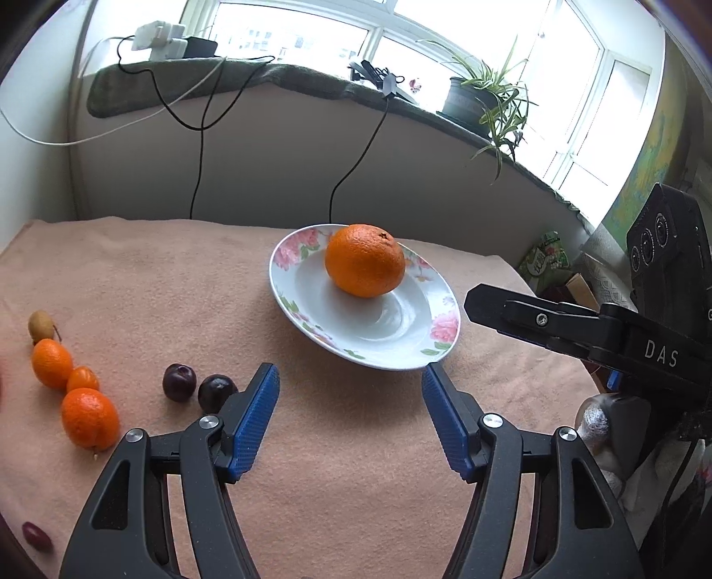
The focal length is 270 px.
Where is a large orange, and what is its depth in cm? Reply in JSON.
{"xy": [364, 260], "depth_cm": 22.8}
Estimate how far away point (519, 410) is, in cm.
21.4
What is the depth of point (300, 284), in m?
0.233
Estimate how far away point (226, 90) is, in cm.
27.1
